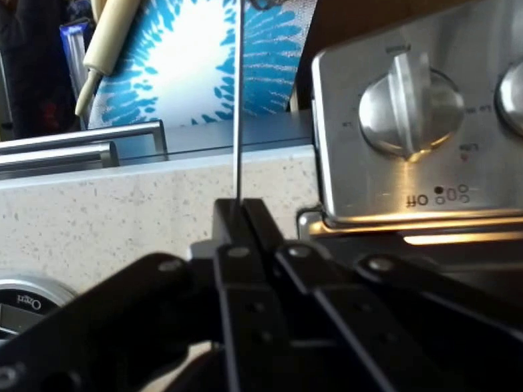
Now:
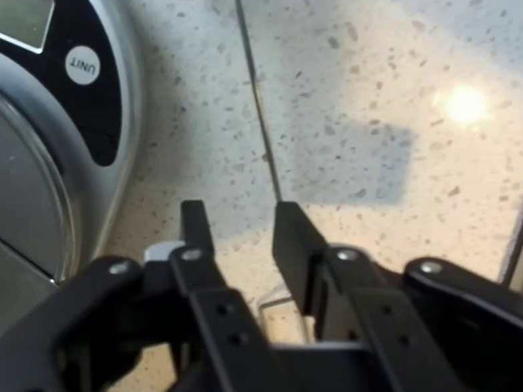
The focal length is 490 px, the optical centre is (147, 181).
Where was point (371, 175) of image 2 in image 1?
hidden
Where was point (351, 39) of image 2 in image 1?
hidden
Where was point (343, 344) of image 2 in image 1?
on the gripper
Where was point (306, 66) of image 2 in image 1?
hidden
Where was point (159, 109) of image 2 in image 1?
hidden
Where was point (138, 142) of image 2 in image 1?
hidden
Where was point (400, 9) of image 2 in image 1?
hidden
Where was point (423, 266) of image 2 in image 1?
on the gripper
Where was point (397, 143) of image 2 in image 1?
hidden
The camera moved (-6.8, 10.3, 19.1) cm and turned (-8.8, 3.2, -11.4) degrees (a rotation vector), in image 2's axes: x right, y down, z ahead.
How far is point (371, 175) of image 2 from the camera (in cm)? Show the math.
Same point in image 1: hidden, so can't triangulate
Depth by eye ~ 19.7 cm
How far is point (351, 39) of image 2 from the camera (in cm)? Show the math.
Same point in image 1: hidden, so can't triangulate
Depth by eye ~ 18.4 cm
